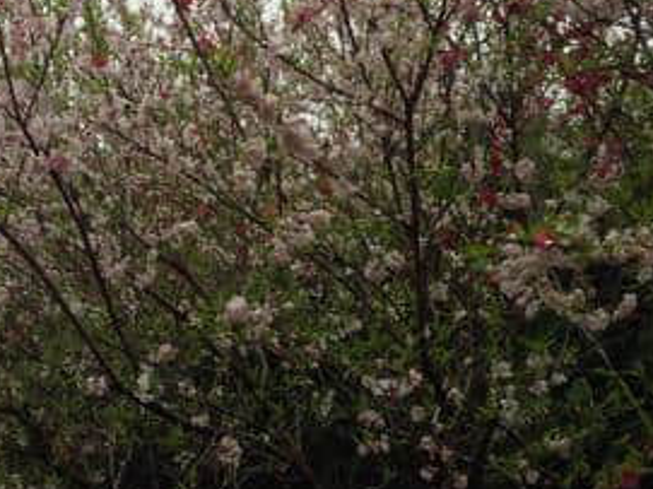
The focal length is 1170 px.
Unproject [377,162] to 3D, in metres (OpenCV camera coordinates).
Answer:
(0.23, -0.38, 5.48)

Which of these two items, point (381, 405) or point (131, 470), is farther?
point (131, 470)

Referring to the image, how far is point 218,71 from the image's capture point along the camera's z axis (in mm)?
4848

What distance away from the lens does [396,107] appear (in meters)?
5.00

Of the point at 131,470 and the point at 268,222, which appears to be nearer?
the point at 268,222

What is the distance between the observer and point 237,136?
5.75 m

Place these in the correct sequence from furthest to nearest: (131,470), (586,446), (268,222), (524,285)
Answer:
(131,470) > (586,446) > (268,222) > (524,285)

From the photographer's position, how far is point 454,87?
5.33m

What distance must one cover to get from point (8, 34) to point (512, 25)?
238cm

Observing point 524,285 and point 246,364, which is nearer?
point 524,285

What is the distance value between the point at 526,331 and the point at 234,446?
1.76m

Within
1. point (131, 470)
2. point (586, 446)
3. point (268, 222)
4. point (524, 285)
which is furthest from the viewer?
point (131, 470)

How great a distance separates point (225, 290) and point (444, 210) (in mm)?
1388

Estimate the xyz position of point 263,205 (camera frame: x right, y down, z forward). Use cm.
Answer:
(-30, -18, 557)

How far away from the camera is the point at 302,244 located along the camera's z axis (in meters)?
4.98

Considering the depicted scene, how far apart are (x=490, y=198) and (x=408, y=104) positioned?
31.2 inches

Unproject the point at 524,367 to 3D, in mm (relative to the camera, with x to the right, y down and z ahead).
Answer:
(934, 577, 5752)

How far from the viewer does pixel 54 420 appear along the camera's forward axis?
24.1 feet

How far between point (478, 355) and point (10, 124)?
238cm

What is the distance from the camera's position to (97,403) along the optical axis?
7589 millimetres

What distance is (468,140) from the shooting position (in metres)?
5.28

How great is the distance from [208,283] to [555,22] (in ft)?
7.84

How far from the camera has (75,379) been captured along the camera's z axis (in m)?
6.97
